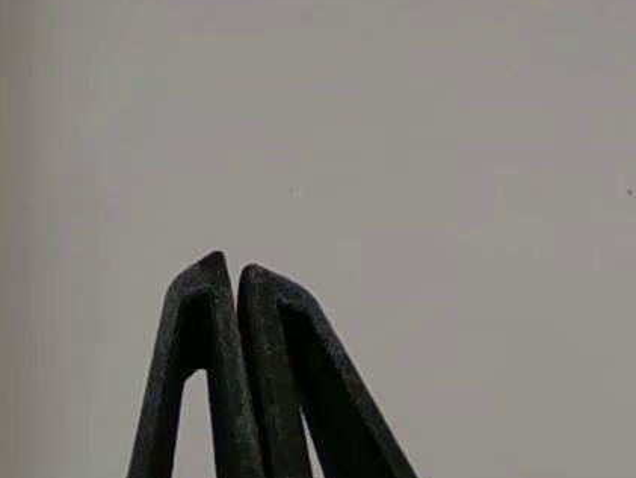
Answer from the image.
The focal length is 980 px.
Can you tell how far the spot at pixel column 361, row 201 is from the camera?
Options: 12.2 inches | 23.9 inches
12.2 inches
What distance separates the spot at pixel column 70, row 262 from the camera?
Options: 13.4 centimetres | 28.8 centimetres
28.8 centimetres
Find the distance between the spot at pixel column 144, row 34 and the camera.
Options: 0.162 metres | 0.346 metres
0.346 metres
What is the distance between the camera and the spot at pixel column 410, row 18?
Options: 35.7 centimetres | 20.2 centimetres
35.7 centimetres
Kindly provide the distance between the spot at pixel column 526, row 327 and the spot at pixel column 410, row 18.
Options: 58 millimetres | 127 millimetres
127 millimetres
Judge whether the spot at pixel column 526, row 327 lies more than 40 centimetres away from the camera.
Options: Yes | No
No
